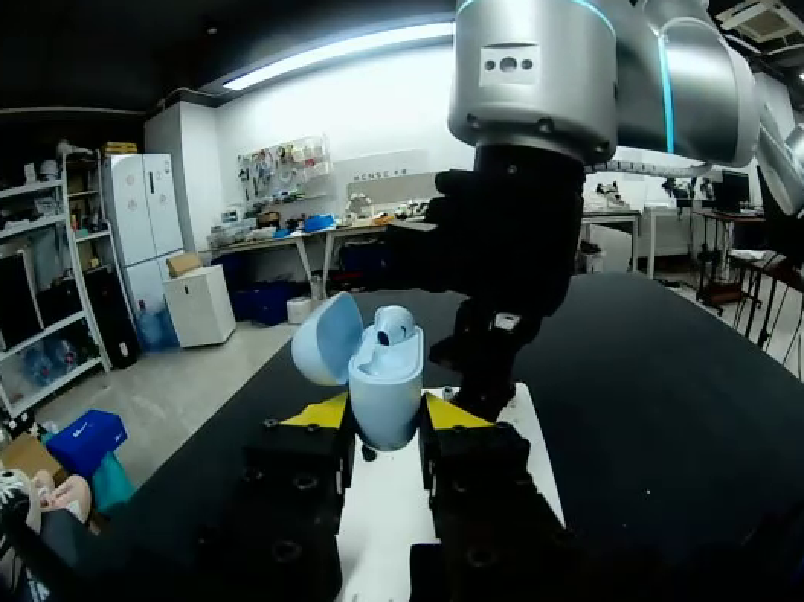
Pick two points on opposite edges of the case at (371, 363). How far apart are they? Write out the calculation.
Actual span: about 4.7 cm
Endpoints: (320, 306), (415, 411)
Span in pixels = sqrt((415 - 320)^2 + (411 - 306)^2) = 142 px
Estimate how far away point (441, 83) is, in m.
2.749
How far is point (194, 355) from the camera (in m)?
2.200
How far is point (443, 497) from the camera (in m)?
0.063
